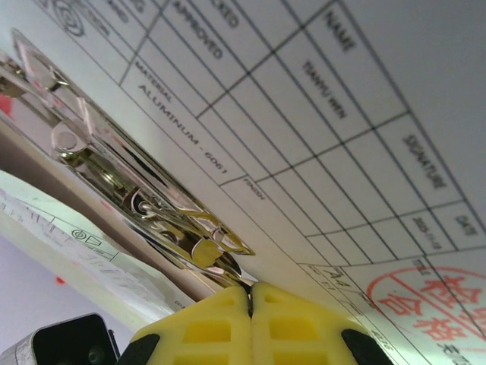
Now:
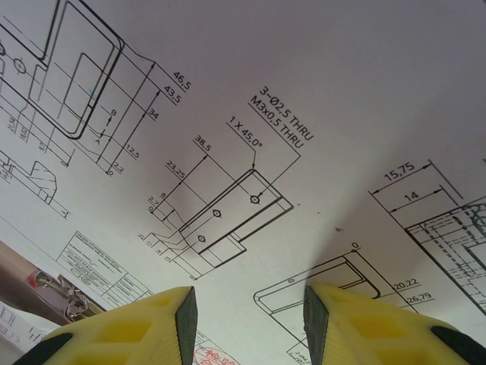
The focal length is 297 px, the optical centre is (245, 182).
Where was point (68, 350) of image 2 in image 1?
on the gripper
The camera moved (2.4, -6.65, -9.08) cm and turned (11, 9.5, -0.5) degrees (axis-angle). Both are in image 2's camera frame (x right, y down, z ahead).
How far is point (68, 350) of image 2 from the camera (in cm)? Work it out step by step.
Match in image 1: it moves with the camera, so can't triangulate
Depth ≈ 5.8 cm
